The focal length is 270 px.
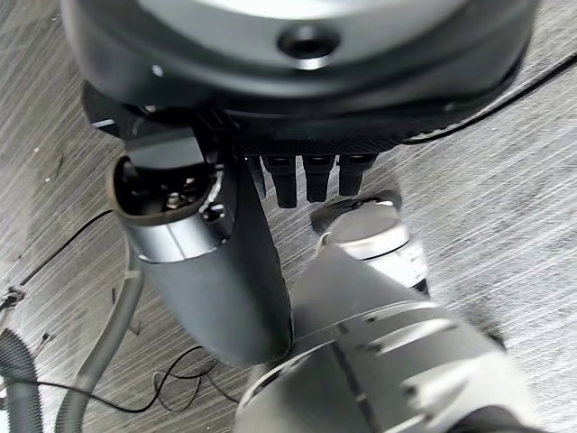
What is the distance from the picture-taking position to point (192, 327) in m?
0.083

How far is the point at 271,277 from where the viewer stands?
8.9 cm

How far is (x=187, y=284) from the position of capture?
0.238 ft

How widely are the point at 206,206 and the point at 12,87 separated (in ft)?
3.752

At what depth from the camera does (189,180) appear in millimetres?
65

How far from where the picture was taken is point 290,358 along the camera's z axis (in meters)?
0.111

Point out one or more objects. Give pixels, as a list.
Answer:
- striped floor [523,207]

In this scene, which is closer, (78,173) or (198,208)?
(198,208)

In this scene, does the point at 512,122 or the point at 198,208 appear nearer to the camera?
the point at 198,208

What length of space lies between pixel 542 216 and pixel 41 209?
4.051ft

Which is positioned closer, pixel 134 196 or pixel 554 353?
pixel 134 196

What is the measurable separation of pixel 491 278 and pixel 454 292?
0.070 metres

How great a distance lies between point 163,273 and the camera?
70 millimetres

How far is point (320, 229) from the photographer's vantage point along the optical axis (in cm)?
58.9

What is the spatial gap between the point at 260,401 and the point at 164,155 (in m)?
0.097

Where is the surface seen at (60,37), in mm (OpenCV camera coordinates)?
(-600, -499, 712)

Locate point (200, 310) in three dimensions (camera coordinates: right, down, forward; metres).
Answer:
(-0.025, 0.024, 0.079)

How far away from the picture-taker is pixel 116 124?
6.1 cm
